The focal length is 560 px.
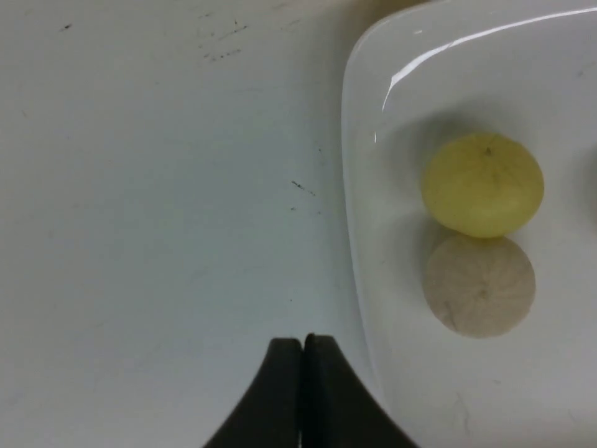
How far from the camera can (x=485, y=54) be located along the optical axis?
0.938 feet

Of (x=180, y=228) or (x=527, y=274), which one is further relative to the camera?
(x=180, y=228)

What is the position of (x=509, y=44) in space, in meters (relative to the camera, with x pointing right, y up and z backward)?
(0.104, 0.089, -0.285)

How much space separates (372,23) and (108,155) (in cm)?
16.0

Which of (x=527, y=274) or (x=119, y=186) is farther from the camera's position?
(x=119, y=186)

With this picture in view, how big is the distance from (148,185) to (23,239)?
0.268 feet

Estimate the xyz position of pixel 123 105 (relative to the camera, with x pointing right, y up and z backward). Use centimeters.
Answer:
(-9.7, 6.6, -31.0)

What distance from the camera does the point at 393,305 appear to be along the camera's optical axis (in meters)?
0.30

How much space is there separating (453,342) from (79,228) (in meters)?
0.22

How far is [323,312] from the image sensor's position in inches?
12.18

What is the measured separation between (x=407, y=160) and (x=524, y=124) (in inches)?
2.33

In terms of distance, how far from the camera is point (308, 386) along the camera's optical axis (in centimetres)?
9.5

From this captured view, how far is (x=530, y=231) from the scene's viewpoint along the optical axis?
0.29m

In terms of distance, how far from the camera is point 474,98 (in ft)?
0.95

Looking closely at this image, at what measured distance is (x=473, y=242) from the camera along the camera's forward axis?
26.9 cm

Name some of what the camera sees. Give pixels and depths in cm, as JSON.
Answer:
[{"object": "plate", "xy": [472, 397], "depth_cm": 30.3}]

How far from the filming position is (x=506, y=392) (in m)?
0.30
